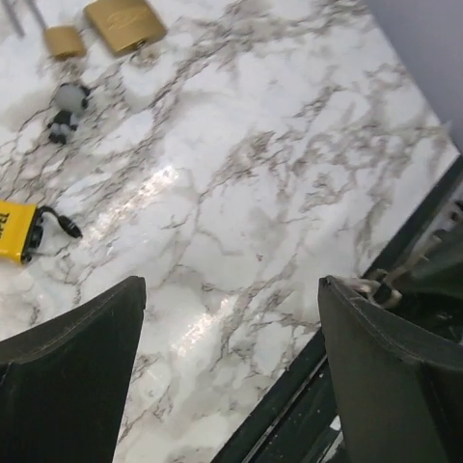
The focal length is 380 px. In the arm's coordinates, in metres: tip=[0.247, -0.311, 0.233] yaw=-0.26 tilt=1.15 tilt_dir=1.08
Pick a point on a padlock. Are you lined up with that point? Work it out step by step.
Padlock: pixel (9, 233)
Going straight down, the gripper lands at: (128, 304)
Offset right in the image ≈ -0.097 m
Offset up in the image ≈ 0.049 m
Image right, in the arm's axes = (cos(yaw), sin(yaw)) = (cos(-0.26), sin(-0.26)) = (0.966, -0.257)
Image up, in the arm's axes = (-sin(yaw), cos(yaw)) = (0.257, 0.966)
Move = offset right × image right + offset up × image up = -0.097 × (0.966, -0.257) + 0.049 × (0.257, 0.966) = (-0.081, 0.072) m
Goal = tip + move = (0.247, -0.311) + (-0.081, 0.072) = (0.166, -0.239) m
Distance to move = √((-0.081)² + 0.072²) = 0.108 m
Lined up (within 0.02 m)? 0.108 ≥ 0.02, so no
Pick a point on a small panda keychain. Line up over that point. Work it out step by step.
Small panda keychain: pixel (71, 95)
Going straight down, the gripper lands at: (128, 304)
Offset right in the image ≈ -0.065 m
Offset up in the image ≈ 0.177 m
Image right, in the arm's axes = (cos(yaw), sin(yaw)) = (cos(-0.26), sin(-0.26)) = (0.966, -0.257)
Image up, in the arm's axes = (-sin(yaw), cos(yaw)) = (0.257, 0.966)
Move = offset right × image right + offset up × image up = -0.065 × (0.966, -0.257) + 0.177 × (0.257, 0.966) = (-0.017, 0.188) m
Goal = tip + move = (0.247, -0.311) + (-0.017, 0.188) = (0.230, -0.123) m
Distance to move = √((-0.017)² + 0.188²) = 0.189 m
Lined up to begin with (within 0.02 m)? 0.189 ≥ 0.02, so no
